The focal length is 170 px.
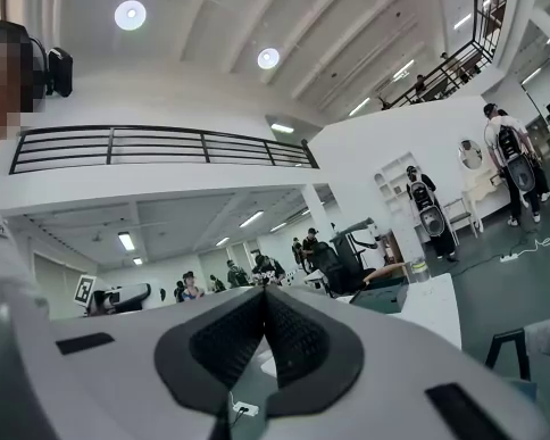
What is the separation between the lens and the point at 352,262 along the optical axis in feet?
8.71

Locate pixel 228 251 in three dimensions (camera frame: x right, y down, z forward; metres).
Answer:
(-1.891, 1.339, 6.953)

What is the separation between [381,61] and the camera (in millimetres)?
4545

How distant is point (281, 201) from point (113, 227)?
4170 millimetres

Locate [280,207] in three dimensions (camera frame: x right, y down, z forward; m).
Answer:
(0.166, -0.396, 5.480)

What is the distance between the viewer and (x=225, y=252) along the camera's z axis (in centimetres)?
715.2

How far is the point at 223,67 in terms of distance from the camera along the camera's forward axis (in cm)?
361.3

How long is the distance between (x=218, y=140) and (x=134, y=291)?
3.38 meters

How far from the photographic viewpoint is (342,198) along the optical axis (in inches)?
161.92

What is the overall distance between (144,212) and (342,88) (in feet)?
25.82

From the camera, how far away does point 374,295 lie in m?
0.75

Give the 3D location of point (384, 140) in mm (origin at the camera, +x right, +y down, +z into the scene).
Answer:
(2353, -1633, 3082)

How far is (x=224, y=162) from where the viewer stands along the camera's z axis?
3.00 meters

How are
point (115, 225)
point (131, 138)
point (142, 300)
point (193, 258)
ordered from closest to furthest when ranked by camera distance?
point (142, 300) < point (131, 138) < point (115, 225) < point (193, 258)

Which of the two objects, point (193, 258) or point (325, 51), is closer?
point (325, 51)

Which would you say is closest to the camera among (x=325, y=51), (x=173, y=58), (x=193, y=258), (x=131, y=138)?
(x=131, y=138)

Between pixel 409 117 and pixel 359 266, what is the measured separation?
121.13 inches

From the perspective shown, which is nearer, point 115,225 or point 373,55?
point 115,225

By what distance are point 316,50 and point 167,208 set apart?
20.812 ft

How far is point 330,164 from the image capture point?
13.779ft

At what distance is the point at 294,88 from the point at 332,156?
3588 millimetres

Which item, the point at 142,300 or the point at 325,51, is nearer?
the point at 142,300

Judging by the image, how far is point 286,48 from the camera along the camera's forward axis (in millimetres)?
3604
